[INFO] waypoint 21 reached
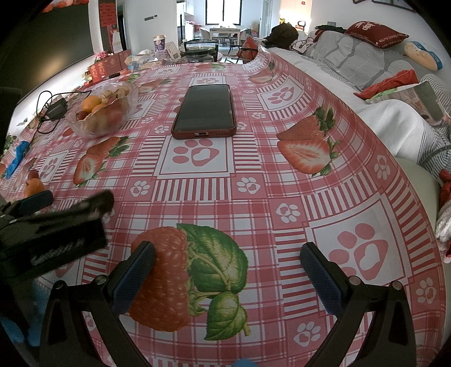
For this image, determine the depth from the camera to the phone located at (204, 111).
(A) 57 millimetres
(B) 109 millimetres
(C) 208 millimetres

(C) 208 millimetres

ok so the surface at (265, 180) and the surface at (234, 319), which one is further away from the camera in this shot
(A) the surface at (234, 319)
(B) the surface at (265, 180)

(B) the surface at (265, 180)

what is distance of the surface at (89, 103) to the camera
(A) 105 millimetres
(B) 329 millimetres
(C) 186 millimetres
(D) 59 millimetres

(C) 186 millimetres

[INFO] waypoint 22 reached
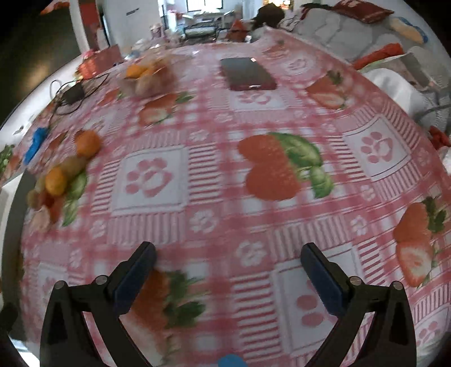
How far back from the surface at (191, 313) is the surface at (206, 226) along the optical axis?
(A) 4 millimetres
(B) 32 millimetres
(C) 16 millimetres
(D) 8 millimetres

(B) 32 millimetres

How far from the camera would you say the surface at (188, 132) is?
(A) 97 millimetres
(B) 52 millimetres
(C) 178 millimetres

(C) 178 millimetres

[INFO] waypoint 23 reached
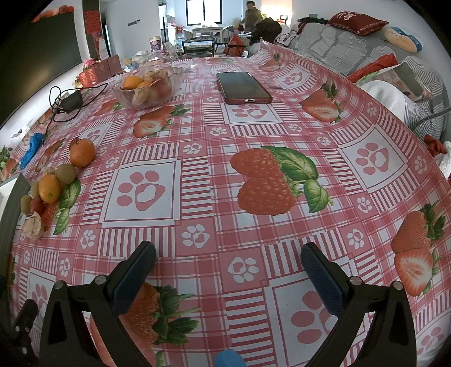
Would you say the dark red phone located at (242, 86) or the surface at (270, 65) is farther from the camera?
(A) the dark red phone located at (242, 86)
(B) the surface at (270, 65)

(B) the surface at (270, 65)

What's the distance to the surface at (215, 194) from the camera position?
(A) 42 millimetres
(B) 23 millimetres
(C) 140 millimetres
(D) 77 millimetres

(C) 140 millimetres

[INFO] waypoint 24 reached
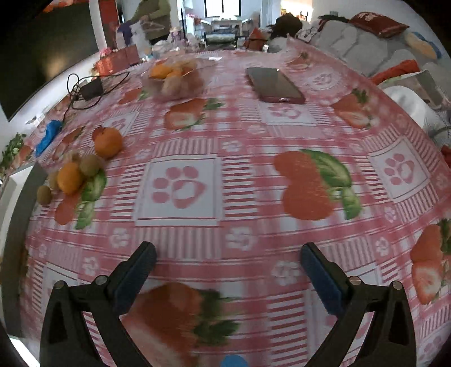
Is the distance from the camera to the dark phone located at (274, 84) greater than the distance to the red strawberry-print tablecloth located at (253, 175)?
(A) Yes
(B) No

(A) Yes

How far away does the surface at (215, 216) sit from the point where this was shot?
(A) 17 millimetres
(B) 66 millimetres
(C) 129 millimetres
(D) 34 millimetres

(C) 129 millimetres

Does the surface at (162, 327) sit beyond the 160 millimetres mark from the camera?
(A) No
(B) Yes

(A) No

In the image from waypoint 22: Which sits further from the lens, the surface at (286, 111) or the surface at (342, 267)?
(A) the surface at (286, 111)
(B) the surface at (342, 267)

(A) the surface at (286, 111)

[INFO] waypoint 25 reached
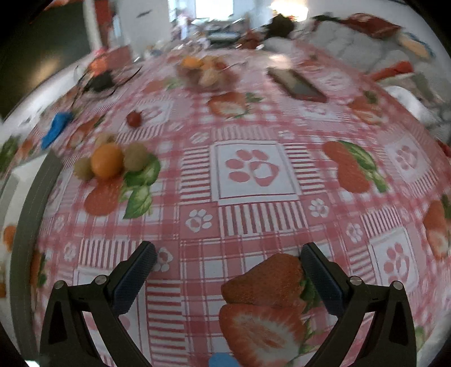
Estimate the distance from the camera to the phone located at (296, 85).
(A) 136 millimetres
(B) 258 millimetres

(B) 258 millimetres

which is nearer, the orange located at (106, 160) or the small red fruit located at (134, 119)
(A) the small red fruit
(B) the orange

(B) the orange

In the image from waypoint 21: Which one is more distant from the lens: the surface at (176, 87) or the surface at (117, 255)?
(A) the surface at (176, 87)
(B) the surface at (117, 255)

(A) the surface at (176, 87)

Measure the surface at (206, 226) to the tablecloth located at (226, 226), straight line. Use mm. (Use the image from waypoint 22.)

14 millimetres

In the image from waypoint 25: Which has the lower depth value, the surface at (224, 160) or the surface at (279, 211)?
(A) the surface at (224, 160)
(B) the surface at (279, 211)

(B) the surface at (279, 211)

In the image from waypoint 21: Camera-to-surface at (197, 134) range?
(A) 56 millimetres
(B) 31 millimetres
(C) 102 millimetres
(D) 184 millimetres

(D) 184 millimetres

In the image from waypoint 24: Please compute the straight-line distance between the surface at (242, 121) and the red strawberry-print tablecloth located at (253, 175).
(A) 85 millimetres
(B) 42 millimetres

(A) 85 millimetres

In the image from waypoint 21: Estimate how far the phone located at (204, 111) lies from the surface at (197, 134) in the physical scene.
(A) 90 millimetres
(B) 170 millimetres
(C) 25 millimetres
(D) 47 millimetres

(D) 47 millimetres

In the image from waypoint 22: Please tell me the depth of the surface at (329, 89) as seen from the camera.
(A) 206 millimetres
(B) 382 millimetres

(A) 206 millimetres

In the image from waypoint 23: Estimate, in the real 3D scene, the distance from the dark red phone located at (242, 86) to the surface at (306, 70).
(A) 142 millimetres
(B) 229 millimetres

(A) 142 millimetres

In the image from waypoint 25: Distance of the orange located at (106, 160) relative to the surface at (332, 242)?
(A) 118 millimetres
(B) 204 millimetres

(B) 204 millimetres

